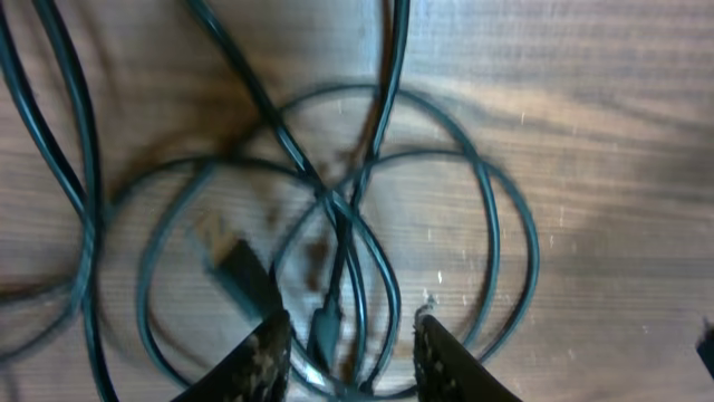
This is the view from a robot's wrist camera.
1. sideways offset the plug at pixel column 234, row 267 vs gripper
Left by 49 millimetres
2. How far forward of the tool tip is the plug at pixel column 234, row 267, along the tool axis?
Approx. 48 millimetres
